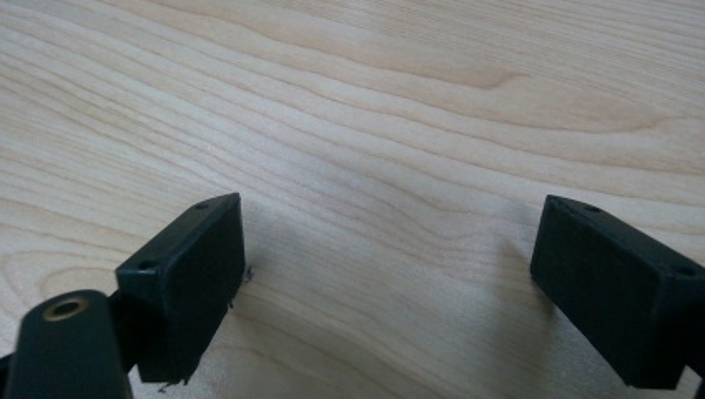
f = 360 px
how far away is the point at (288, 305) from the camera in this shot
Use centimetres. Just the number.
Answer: 9.9
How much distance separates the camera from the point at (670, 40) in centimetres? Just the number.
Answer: 14.2
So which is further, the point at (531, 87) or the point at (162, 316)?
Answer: point at (531, 87)
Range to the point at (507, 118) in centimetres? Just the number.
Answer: 12.6
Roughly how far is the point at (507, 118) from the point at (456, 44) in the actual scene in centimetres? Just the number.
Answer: 4.0
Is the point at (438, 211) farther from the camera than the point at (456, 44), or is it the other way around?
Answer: point at (456, 44)
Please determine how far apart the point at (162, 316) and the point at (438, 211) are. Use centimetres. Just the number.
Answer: 7.8
